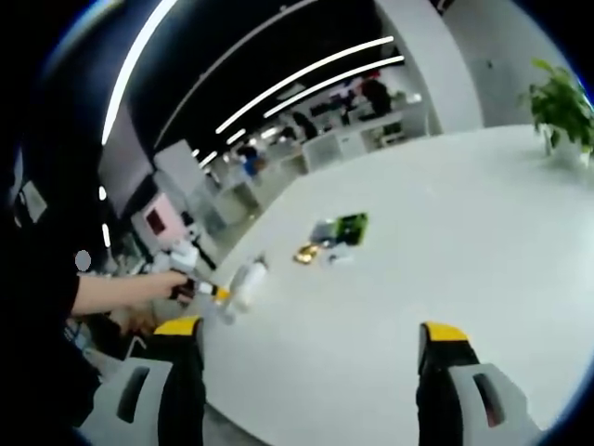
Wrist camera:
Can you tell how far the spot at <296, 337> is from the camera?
295 mm.

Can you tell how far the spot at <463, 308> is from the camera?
192 mm.

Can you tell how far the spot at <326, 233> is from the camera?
513 mm.

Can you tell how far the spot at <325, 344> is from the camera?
263 mm.

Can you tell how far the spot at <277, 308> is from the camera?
374 mm.

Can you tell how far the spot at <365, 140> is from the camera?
2201 mm.

